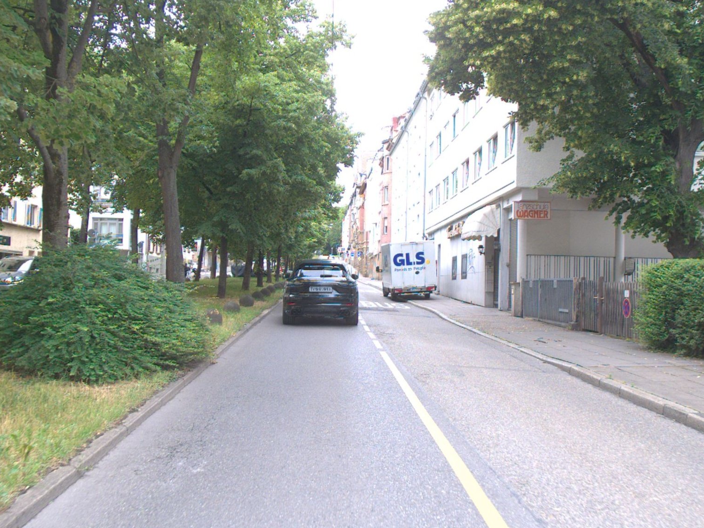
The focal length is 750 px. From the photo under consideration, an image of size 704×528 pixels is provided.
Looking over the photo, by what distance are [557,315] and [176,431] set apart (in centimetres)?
1703

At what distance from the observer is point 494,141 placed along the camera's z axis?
29.6 m

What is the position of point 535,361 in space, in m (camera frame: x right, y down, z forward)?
(3.31, 1.68, 13.56)

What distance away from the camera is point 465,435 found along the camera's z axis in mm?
6700

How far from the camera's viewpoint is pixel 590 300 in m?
19.2

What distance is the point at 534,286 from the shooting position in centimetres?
2423

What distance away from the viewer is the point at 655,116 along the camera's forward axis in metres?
18.5

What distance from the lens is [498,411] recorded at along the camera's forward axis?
319 inches

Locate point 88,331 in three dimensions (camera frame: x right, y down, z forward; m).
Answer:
(-2.98, 0.73, 8.45)

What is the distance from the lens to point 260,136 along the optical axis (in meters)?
24.1

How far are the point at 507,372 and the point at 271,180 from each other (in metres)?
13.1

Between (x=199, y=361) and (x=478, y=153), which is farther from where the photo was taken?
(x=478, y=153)

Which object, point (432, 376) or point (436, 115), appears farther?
point (436, 115)

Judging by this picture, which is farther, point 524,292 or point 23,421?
point 524,292

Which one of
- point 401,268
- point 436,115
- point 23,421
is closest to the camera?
point 23,421

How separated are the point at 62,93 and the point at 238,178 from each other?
52.1 ft

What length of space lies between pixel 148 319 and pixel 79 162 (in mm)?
4817

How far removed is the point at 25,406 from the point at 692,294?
36.4 ft

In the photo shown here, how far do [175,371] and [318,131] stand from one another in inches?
726

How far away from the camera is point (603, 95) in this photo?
19.4m

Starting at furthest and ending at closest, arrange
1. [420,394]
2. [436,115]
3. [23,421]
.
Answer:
1. [436,115]
2. [420,394]
3. [23,421]

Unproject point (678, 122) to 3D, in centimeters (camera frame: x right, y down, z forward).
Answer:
(778, -320, 1790)

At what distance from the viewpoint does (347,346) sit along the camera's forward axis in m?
14.7
